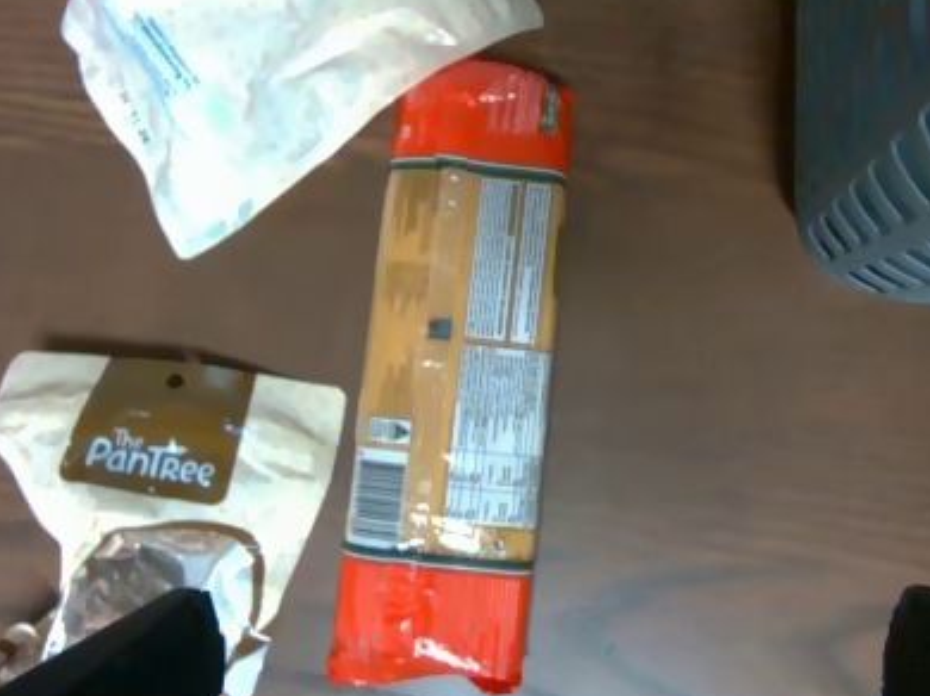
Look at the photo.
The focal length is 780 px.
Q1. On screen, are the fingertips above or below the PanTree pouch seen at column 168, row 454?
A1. below

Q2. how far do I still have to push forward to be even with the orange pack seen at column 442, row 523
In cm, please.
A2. about 20.7 centimeters

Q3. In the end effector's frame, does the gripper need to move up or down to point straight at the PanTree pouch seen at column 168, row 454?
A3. down

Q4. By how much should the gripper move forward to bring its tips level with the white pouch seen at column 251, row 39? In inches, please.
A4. about 12.4 inches

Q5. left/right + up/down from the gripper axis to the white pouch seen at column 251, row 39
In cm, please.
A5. left 12.9 centimeters; up 4.9 centimeters

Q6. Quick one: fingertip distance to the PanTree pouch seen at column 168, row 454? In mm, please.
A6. about 298 millimeters

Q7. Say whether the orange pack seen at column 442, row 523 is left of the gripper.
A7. yep

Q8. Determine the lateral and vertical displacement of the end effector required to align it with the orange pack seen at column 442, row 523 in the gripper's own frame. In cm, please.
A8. left 3.9 centimeters; down 14.4 centimeters

